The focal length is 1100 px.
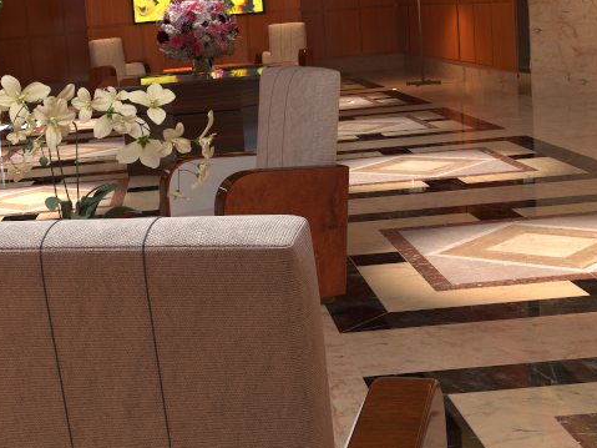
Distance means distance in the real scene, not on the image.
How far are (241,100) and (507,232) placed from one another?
120 inches

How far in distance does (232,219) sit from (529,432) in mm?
1989

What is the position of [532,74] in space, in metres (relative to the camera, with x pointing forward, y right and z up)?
(12.42, 2.56, 1.65)

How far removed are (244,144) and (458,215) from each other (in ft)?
8.51

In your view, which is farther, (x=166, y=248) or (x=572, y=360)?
(x=572, y=360)

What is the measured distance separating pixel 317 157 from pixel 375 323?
73 centimetres

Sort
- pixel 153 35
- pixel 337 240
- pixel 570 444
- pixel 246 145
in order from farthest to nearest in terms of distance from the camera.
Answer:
pixel 153 35
pixel 246 145
pixel 337 240
pixel 570 444

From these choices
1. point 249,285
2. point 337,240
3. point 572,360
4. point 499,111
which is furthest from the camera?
point 499,111

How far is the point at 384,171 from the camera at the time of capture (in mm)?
7999

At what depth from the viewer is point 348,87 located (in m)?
15.8

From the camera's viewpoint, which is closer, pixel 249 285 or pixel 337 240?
pixel 249 285

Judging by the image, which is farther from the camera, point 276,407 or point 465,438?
point 465,438

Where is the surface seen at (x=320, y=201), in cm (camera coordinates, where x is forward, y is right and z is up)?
(448, 9, 9)

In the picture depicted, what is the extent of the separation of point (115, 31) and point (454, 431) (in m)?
14.0

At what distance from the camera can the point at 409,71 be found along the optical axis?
1809cm

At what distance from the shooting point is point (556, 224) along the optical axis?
231 inches

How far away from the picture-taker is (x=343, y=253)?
4561 mm

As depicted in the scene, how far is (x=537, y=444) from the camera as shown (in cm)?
310

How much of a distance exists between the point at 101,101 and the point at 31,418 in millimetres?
1525

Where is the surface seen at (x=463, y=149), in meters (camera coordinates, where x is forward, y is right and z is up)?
(8.84, 1.28, 0.59)

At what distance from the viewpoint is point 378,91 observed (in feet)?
48.4

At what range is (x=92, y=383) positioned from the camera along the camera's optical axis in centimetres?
148

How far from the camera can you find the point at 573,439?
3120 mm
